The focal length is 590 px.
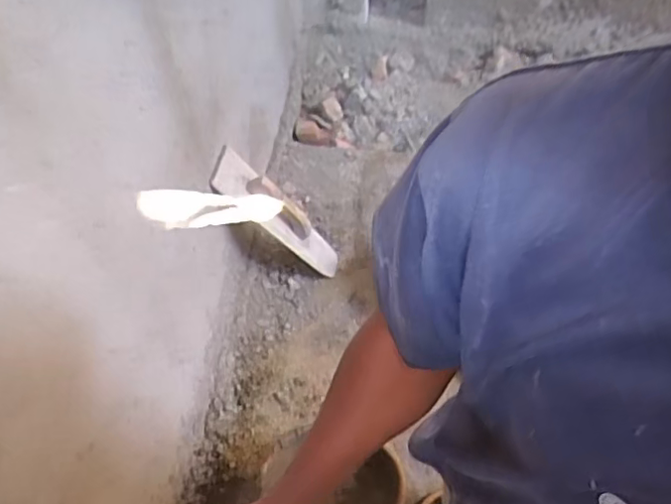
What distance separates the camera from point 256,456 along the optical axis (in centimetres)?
133.0

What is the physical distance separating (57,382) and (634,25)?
1.811 metres

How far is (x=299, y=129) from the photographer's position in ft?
6.188

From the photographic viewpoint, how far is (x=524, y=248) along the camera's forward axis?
9.70 inches

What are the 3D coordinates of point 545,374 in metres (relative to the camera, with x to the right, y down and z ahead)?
(0.093, 0.055, 0.264)

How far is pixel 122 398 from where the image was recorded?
3.333 feet

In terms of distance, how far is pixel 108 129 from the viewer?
0.873 m

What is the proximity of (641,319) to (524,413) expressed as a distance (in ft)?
0.309

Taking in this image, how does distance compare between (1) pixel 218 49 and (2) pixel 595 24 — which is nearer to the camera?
(1) pixel 218 49

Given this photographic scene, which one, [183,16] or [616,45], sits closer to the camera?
[183,16]

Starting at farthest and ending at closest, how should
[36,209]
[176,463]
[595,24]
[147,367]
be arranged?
[595,24] > [176,463] > [147,367] > [36,209]

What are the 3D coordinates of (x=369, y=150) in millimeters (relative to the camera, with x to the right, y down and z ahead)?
(106, -316, 1845)

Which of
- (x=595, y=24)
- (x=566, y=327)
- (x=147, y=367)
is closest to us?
(x=566, y=327)

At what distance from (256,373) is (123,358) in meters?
0.491

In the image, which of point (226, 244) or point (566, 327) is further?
point (226, 244)

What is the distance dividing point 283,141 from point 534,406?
1.578 meters

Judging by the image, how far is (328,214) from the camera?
1710mm

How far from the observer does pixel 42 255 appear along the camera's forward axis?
759mm

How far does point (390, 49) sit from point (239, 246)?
36.51 inches

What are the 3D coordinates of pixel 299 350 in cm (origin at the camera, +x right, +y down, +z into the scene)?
(-9.0, 24.6, 148.2)

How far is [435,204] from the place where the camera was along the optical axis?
0.280 metres

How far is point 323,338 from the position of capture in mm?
1487

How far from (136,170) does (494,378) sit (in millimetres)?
818
